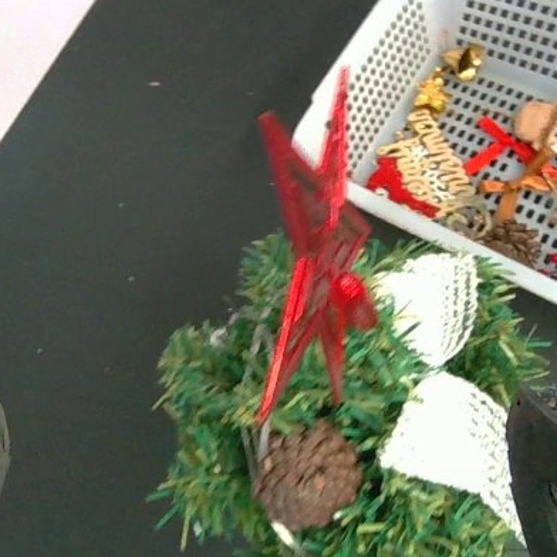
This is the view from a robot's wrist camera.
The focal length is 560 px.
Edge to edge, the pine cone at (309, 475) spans 39 mm.
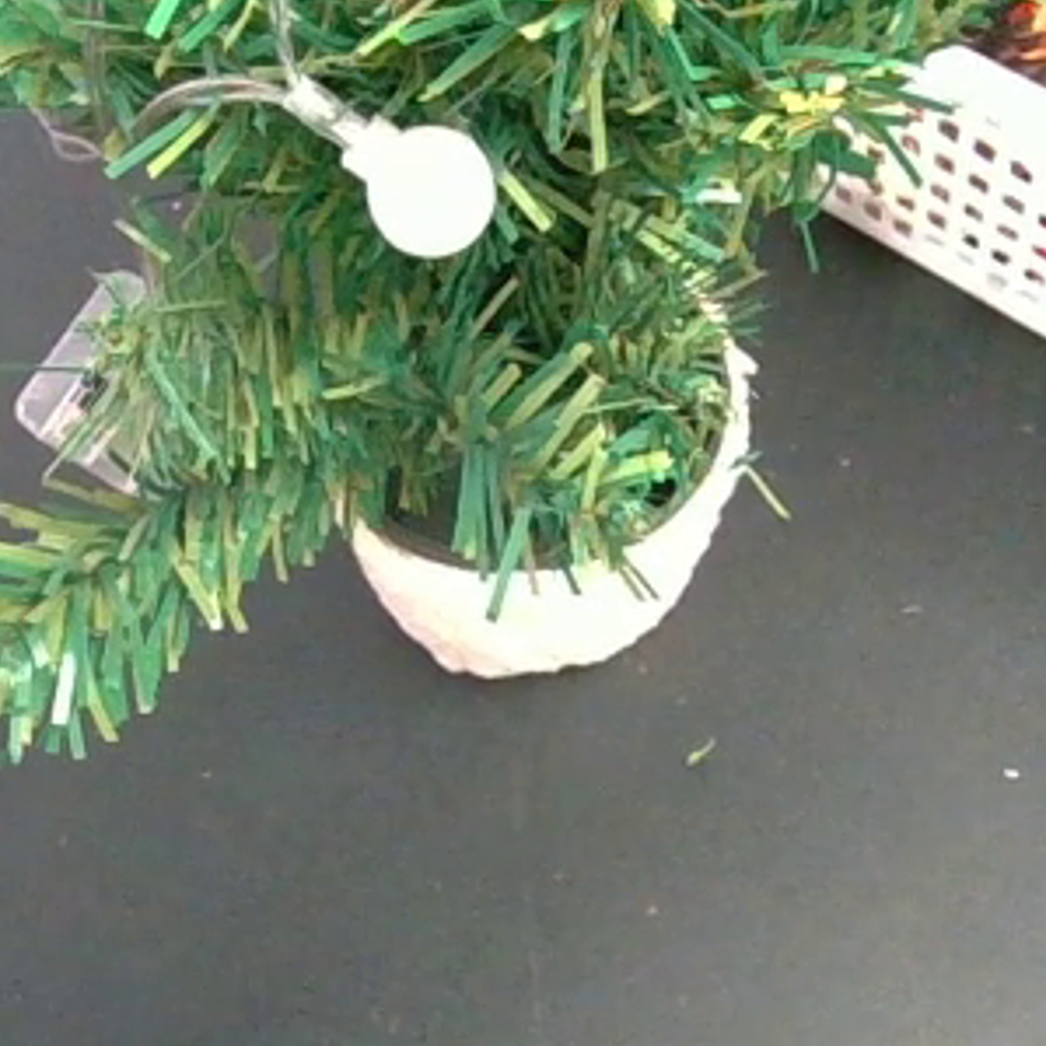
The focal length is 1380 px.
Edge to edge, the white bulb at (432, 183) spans 15 mm.
